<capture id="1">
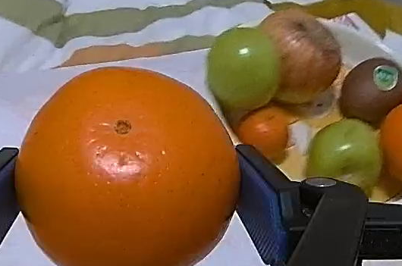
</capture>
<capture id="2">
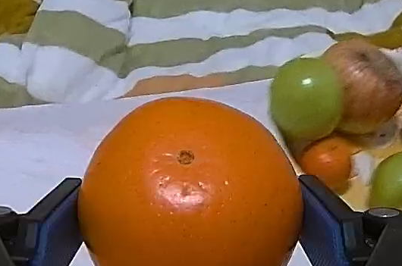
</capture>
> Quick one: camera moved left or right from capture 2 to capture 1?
right
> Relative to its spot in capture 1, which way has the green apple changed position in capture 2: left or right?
right
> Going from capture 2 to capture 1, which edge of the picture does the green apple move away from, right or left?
right
